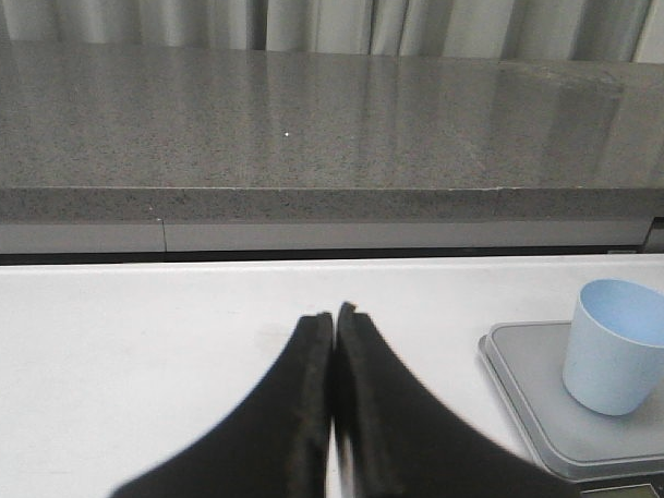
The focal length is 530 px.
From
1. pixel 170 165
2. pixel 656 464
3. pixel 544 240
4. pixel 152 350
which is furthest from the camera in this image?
pixel 544 240

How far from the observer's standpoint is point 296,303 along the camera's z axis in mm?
560

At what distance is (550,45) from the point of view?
118.5 cm

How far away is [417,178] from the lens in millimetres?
611

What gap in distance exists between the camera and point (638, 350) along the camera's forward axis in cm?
36.6

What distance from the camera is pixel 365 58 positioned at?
1.091 meters

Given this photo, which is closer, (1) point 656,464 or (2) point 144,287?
(1) point 656,464

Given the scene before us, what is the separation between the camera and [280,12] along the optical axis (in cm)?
106.8

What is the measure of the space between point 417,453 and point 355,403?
2.0cm

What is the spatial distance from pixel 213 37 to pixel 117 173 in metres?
0.643

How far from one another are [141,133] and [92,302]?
0.239 meters

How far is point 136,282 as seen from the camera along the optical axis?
57.4cm

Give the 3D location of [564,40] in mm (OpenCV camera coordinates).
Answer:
(513, -460, 1171)

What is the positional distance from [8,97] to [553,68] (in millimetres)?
1002

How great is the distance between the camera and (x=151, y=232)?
1.947 feet

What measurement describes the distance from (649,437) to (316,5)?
970mm

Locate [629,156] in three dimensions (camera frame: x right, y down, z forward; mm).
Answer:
(392, -122, 705)

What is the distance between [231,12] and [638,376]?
97.9cm

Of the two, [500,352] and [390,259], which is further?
[390,259]

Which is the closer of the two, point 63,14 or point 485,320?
point 485,320

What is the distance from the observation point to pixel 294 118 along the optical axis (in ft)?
2.486

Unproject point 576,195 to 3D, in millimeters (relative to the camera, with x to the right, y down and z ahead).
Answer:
(282, -62, 618)

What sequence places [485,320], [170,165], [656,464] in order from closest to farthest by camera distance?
[656,464] → [485,320] → [170,165]
